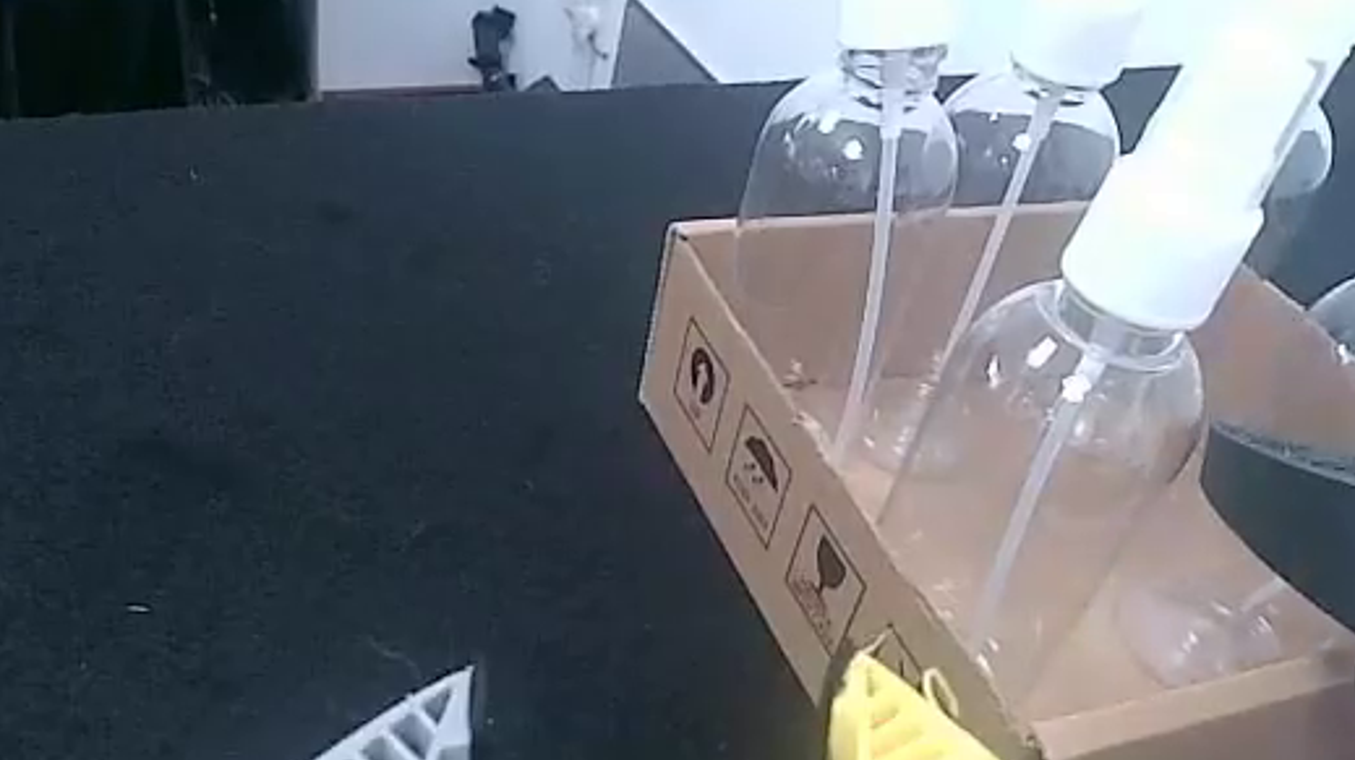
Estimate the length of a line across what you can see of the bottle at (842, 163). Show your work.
True span ≈ 4.2 cm
Opposite edges: (764, 132), (946, 206)
Span in the image = √((946 − 764)² + (206 − 132)²) = 196 px
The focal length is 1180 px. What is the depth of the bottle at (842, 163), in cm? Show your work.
Depth = focal length × true span / span in the image = 1180 × 4.2 / 196 = 25.3 cm
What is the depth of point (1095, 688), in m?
0.264
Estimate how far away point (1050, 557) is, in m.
0.216
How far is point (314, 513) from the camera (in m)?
0.268
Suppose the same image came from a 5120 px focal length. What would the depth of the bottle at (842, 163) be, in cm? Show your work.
Depth = focal length × true span / span in the image = 5120 × 4.2 / 196 = 109.7 cm
